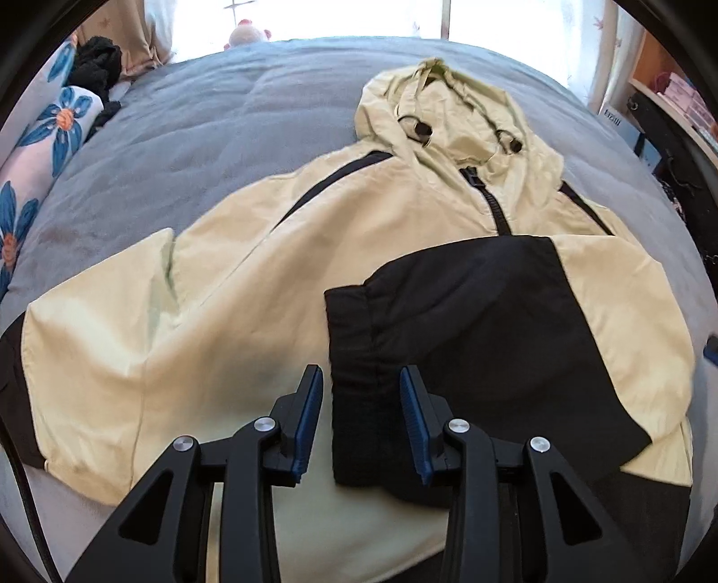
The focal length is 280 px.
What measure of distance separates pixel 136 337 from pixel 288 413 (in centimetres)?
11.6

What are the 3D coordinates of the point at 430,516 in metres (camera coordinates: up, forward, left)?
(-0.109, 0.106, -0.037)

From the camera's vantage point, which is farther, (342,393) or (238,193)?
(238,193)

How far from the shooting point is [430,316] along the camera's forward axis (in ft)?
0.51

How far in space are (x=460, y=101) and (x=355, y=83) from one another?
155mm

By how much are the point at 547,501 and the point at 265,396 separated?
132mm

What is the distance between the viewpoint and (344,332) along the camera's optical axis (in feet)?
0.48

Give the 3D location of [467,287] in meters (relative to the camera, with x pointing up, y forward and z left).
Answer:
(0.010, 0.160, -0.068)

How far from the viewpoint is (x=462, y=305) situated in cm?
15.5

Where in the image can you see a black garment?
[97, 63]

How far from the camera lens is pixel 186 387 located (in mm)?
113

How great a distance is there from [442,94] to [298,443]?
397mm

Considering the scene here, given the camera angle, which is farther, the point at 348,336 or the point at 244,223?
the point at 244,223

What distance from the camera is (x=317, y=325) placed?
0.15 metres

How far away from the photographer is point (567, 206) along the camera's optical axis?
0.674 feet

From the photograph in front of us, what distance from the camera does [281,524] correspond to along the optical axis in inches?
4.01

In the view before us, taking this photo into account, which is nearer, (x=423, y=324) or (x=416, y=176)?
(x=423, y=324)

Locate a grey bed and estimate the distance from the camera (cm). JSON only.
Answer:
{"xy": [202, 111], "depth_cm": 29.4}

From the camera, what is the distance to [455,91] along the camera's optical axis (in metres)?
0.30

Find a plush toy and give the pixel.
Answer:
[247, 35]
